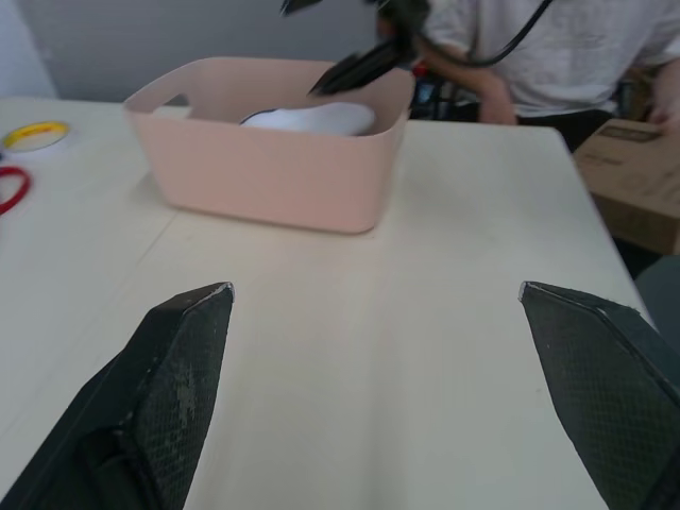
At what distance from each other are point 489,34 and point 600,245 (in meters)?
0.647

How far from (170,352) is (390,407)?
0.692ft

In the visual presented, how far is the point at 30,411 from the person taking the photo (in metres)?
0.250

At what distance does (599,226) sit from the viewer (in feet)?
1.311

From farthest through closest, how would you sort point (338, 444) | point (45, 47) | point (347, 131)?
point (45, 47) → point (347, 131) → point (338, 444)

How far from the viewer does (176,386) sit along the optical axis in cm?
6.6

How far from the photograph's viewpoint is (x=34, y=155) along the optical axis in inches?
19.85

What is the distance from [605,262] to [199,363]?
1.259ft

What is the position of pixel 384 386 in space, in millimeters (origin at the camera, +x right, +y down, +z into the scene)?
(27, 84, 264)

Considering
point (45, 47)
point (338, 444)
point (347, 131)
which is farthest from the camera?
point (45, 47)

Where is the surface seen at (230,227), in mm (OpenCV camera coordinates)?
(-103, -24, 388)

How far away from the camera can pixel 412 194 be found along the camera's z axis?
0.435m

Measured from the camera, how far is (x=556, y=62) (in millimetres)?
865

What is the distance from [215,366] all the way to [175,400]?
2.0 cm

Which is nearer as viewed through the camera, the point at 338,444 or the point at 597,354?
the point at 597,354

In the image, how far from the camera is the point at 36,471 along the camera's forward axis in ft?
0.170

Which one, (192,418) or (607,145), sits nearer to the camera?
(192,418)

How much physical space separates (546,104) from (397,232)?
73.8 cm

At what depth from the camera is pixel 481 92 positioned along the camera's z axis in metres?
0.900

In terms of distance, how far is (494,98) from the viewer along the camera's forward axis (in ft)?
2.950

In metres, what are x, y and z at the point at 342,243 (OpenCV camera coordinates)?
(0.002, -0.009, 0.374)

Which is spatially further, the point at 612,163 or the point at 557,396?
the point at 612,163
